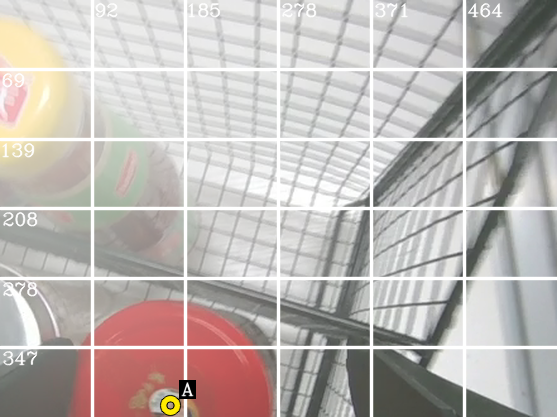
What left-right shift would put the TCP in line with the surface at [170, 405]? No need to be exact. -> left by 0.01 metres
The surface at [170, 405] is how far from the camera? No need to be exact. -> about 0.15 metres
